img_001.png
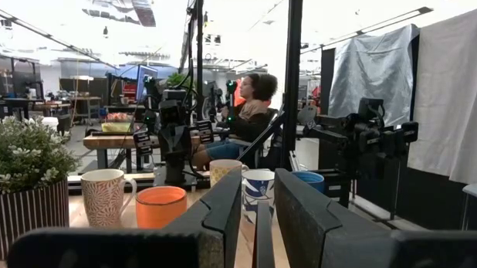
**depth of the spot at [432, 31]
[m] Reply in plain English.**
The z-distance from the camera to the spot at [432, 31] is 2.06 meters.

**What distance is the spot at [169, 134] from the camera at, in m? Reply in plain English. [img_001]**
Relative to the camera, the spot at [169, 134] sits at a depth of 0.58 meters.

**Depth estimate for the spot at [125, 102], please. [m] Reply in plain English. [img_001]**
Measured from the camera, the spot at [125, 102] is 3.45 meters away.

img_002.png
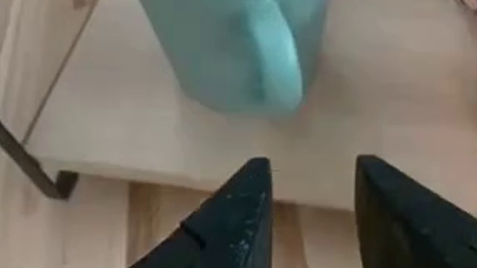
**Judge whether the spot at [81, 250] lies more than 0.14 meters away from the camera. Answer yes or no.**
Yes.

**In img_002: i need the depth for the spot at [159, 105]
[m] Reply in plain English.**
The depth of the spot at [159, 105] is 0.27 meters.

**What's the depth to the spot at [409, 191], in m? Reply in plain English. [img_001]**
In camera coordinates, the spot at [409, 191] has a depth of 2.26 meters.

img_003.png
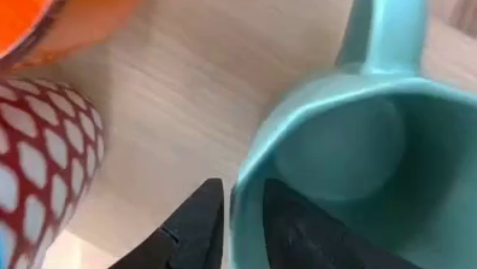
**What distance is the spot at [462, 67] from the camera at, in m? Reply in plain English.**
The camera is separated from the spot at [462, 67] by 0.19 meters.

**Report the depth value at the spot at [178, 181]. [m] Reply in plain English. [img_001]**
Relative to the camera, the spot at [178, 181] sits at a depth of 0.75 meters.

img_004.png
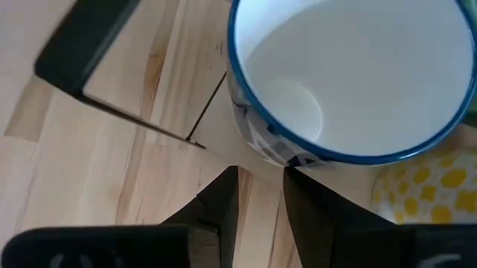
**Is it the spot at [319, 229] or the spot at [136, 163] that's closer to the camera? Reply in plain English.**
Of the spot at [319, 229] and the spot at [136, 163], the one in front from the camera's view is the spot at [319, 229].

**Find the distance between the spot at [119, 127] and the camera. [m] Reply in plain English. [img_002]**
The distance from the camera to the spot at [119, 127] is 0.26 meters.

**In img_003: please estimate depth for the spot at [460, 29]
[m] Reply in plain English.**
The z-distance from the camera to the spot at [460, 29] is 0.22 meters.

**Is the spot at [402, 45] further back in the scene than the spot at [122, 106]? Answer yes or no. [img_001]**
No.

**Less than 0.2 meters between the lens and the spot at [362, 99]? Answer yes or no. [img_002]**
No.

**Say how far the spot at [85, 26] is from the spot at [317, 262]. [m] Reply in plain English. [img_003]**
The Euclidean distance from the spot at [85, 26] to the spot at [317, 262] measures 0.10 meters.

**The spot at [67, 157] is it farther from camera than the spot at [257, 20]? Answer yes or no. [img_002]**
Yes.

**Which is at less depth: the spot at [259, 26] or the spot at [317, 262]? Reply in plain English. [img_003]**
Of the spot at [259, 26] and the spot at [317, 262], the camera is closer to the spot at [317, 262].

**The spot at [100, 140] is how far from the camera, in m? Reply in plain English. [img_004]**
The photo places the spot at [100, 140] at a depth of 0.22 meters.

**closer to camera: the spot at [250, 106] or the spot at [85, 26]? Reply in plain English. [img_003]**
Looking at the spot at [250, 106] and the spot at [85, 26], the camera sits closer to the spot at [85, 26].

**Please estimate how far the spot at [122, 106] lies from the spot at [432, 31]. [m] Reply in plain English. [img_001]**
The straight-line distance between the spot at [122, 106] and the spot at [432, 31] is 3.40 meters.

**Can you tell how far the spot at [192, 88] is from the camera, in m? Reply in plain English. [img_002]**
The z-distance from the camera to the spot at [192, 88] is 0.25 meters.

